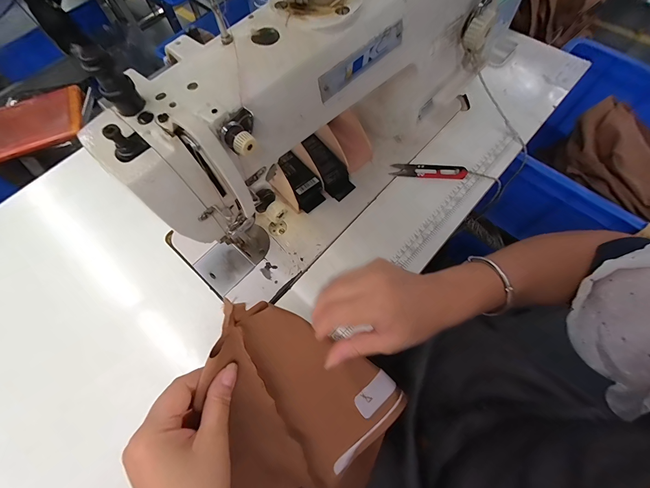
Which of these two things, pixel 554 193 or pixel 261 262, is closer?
pixel 261 262

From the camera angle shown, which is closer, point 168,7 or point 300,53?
point 300,53

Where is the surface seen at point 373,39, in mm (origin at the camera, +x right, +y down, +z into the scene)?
(42, -179, 262)

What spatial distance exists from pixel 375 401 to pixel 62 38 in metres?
1.499

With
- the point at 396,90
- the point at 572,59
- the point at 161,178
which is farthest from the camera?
the point at 572,59

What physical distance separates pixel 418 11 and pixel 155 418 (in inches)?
16.26

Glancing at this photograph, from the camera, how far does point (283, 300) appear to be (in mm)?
371

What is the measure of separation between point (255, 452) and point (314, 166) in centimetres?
33.4

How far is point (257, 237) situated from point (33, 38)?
1.602 m

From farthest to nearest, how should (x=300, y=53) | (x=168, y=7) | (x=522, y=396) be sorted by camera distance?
(x=168, y=7)
(x=522, y=396)
(x=300, y=53)

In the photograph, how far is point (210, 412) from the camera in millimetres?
241

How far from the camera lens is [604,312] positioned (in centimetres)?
28.4

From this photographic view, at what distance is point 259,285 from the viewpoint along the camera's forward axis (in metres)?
0.383

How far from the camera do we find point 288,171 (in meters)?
0.406

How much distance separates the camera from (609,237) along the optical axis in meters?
0.311

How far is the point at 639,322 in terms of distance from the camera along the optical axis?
25.1cm

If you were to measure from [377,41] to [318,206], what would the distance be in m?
0.212

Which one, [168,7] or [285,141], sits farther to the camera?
[168,7]

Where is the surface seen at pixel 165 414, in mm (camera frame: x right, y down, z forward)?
(-120, 128, 225)

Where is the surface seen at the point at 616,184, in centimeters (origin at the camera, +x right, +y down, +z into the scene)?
(50.4, -10.3, 51.6)

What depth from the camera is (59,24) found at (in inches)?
39.46

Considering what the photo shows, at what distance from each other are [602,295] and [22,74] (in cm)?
201.8

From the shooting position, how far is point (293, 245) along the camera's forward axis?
40.4cm
